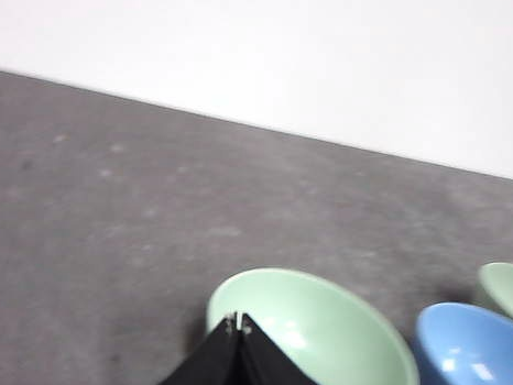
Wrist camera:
### Starting at the middle of the photo, does the path to the green bowl at pixel (342, 343) head away from or towards the right border?
Towards

### Suppose you trimmed away the right half of the picture. Would most of the green bowl at pixel (342, 343) remain?
No

